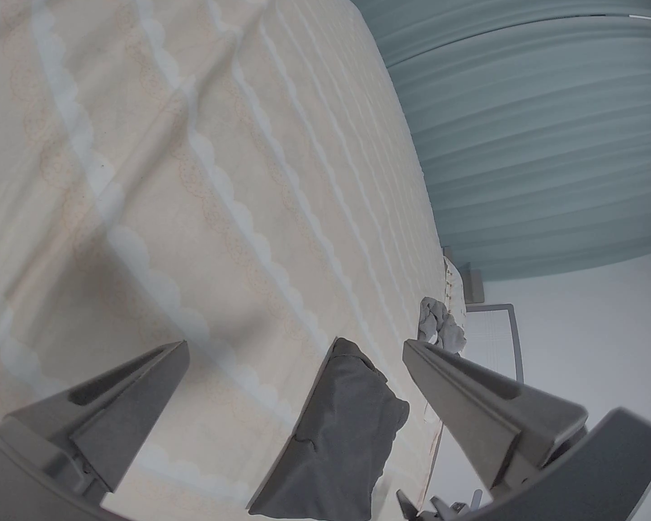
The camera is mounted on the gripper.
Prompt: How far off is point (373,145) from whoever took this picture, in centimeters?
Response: 44.7cm

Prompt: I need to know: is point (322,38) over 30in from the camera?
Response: No

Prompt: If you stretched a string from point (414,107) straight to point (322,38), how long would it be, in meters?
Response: 1.152m

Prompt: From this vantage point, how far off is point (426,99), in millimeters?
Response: 1145mm

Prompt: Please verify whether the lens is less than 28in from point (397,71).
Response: No

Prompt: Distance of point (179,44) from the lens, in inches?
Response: 4.3in

